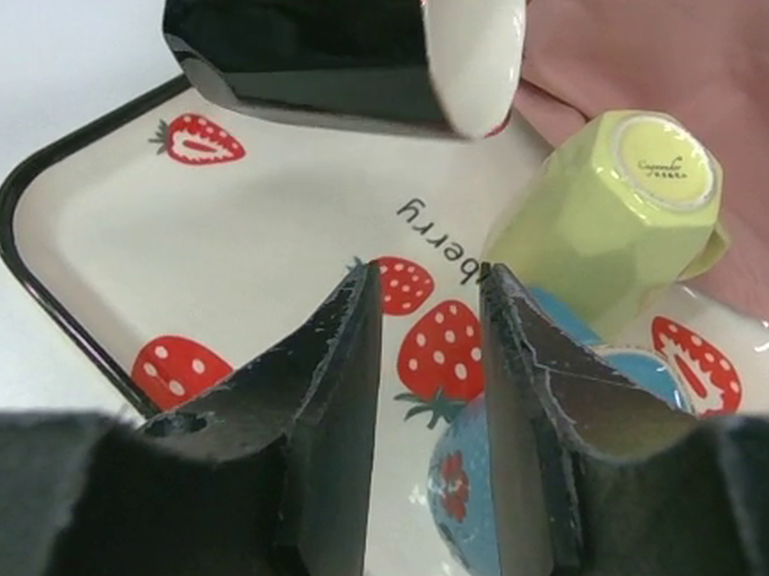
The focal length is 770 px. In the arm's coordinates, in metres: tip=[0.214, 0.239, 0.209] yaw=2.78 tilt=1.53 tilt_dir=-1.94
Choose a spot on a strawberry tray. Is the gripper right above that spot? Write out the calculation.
Strawberry tray: at (190, 219)
Going straight down, the gripper lands at: (289, 520)
Error right in the picture ≈ -0.061 m
Error up in the picture ≈ 0.129 m
Picture right, in the arm's axes = (cos(yaw), sin(yaw)) = (cos(2.78), sin(2.78)) = (-0.935, 0.354)
Picture up, in the arm's axes = (-sin(yaw), cos(yaw)) = (-0.354, -0.935)
Move = error right × picture right + error up × picture up = -0.061 × (-0.935, 0.354) + 0.129 × (-0.354, -0.935) = (0.011, -0.142) m
Target = tip + move = (0.214, 0.239) + (0.011, -0.142) = (0.225, 0.097) m
Length of the move = √(0.011² + (-0.142)²) = 0.142 m
Lined up (within 0.02 m)? 0.142 ≥ 0.02, so no
